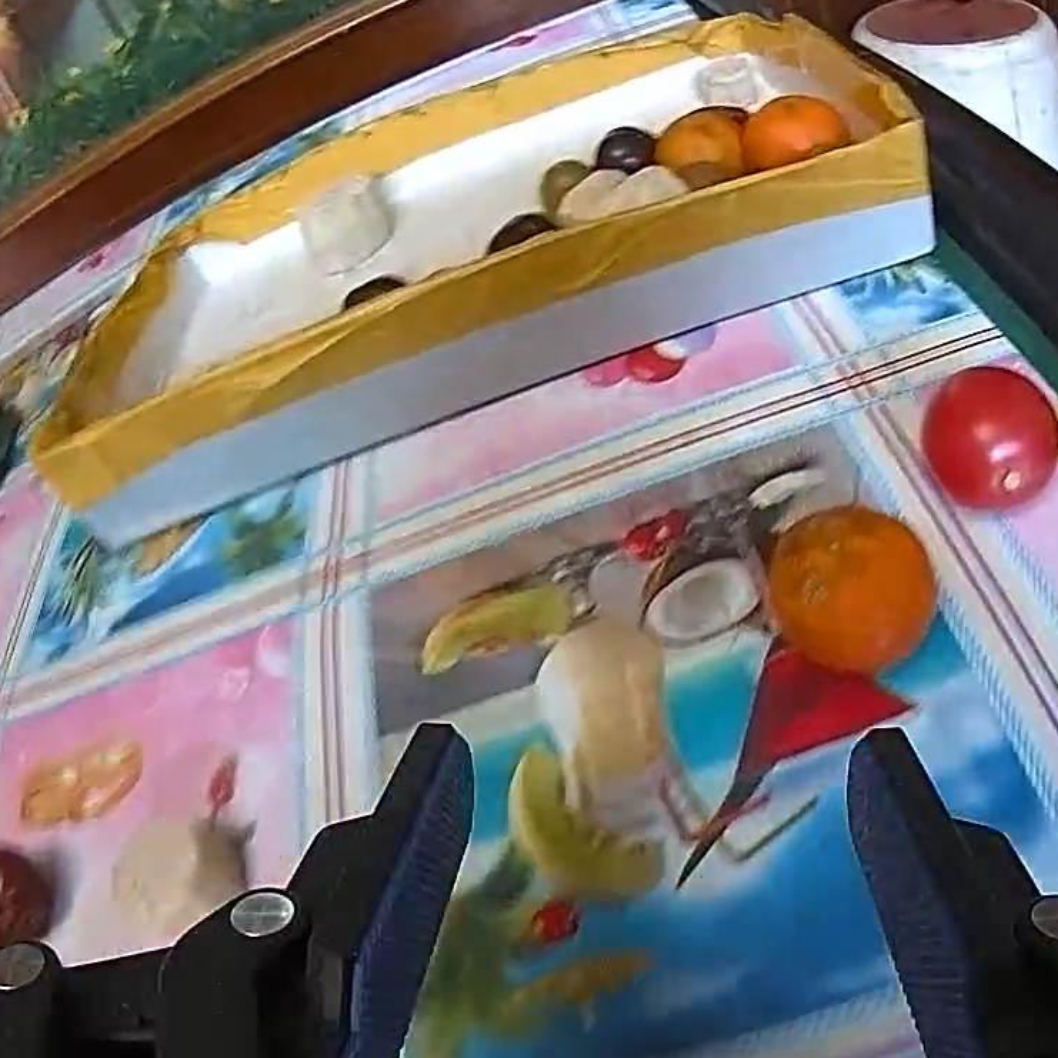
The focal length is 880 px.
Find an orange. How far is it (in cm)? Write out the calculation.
Position in the image: (854, 590)
Edge pixels: (824, 509), (877, 669)
Apparent size = √((877 - 824)² + (669 - 509)²) = 169 px
Physical size ≈ 3.1 cm
Depth = focal length · physical size / apparent size = 880 · 3.1 / 169 = 16.1 cm
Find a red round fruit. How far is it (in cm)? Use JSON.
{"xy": [990, 429], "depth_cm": 16.5}
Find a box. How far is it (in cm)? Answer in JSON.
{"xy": [227, 371], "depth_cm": 22.0}
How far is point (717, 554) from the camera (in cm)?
19.4
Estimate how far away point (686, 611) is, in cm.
18.7
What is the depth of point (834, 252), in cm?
23.9
